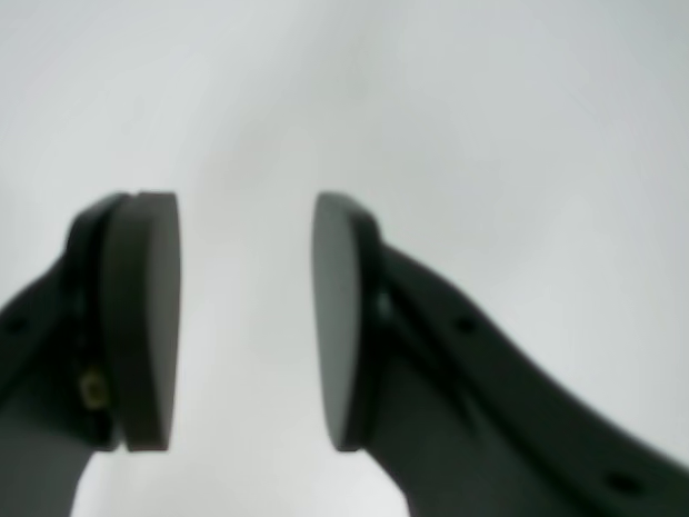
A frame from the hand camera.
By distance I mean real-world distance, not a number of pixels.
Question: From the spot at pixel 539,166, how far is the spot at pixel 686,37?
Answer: 13.6 centimeters

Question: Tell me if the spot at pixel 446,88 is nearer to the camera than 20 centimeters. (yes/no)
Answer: No

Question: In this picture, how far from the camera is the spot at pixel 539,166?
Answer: 35.8 centimeters

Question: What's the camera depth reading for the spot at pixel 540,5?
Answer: 37.5 centimeters

